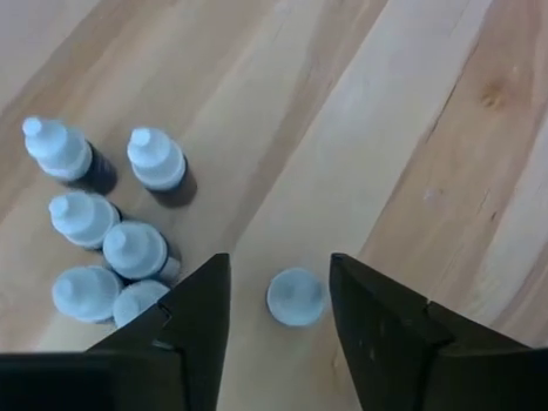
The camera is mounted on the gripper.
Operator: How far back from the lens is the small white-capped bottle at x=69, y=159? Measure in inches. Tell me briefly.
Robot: The camera sees the small white-capped bottle at x=69, y=159 at a depth of 5.1in.
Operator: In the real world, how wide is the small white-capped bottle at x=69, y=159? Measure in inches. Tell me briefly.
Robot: The small white-capped bottle at x=69, y=159 measures 0.7in across.
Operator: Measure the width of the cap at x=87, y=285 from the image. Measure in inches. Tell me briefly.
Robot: A gripper closing on the cap at x=87, y=285 needs an opening of about 0.7in.
